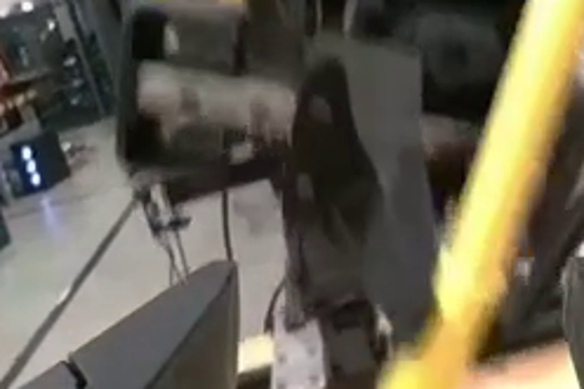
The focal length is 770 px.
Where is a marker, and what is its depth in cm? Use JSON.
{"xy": [514, 168], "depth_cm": 13.4}
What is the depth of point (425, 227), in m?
0.167
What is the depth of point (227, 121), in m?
0.220
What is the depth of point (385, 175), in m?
0.178
